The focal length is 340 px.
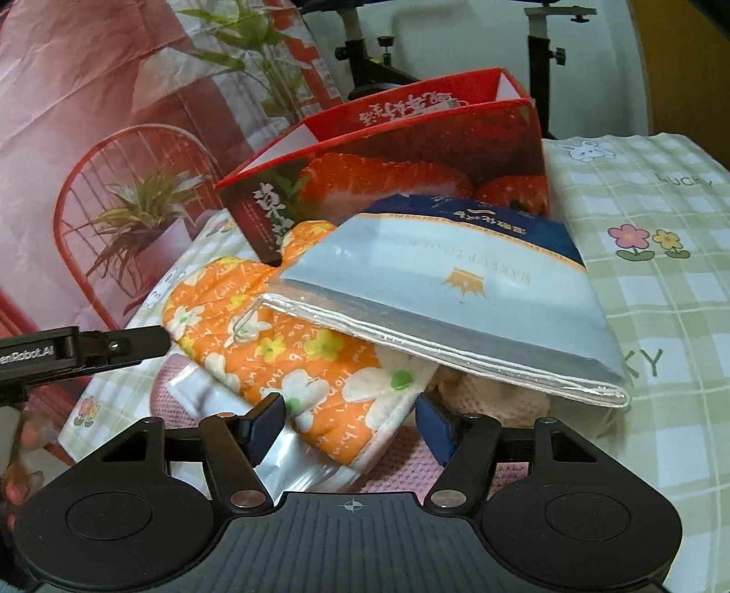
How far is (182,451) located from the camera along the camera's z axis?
0.078m

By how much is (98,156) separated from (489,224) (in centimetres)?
71.2

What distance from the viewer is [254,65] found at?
69.5 cm

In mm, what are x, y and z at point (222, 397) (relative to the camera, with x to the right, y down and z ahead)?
(-80, 50, 201)

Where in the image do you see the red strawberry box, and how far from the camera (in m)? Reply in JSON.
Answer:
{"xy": [365, 137], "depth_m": 0.233}

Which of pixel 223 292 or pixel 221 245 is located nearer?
pixel 223 292

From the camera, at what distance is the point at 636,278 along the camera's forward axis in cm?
18.6

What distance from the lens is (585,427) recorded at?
0.451 ft

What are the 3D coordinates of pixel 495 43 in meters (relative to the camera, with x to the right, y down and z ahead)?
(0.511, -0.960, 0.810)

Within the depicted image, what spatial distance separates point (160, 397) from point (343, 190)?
22.8 centimetres

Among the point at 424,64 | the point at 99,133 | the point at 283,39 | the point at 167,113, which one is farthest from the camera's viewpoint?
the point at 424,64

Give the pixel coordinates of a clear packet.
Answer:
[292, 461]

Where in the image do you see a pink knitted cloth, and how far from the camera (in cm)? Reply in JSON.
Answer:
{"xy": [411, 456], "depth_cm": 15.4}

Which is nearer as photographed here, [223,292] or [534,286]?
[534,286]

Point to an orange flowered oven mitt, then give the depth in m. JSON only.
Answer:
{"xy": [274, 338], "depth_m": 0.173}

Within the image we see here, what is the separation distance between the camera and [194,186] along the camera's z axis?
67.6cm

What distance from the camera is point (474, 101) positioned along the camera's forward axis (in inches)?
13.90

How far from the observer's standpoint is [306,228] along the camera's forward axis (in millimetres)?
265

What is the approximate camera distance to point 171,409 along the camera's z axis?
225 millimetres

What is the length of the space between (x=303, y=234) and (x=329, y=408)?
159 mm

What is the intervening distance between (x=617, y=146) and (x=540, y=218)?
327 millimetres
